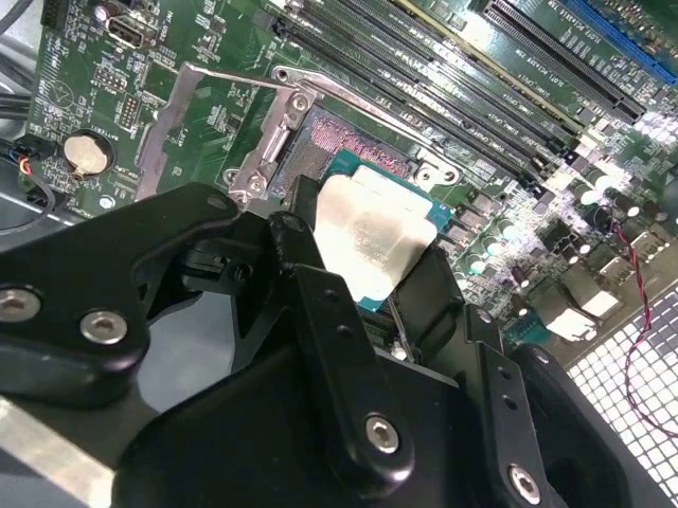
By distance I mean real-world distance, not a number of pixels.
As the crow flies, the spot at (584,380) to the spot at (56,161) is 30.3 cm.
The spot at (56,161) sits 21.0 cm from the camera.
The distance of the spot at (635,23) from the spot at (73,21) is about 23.6 cm.
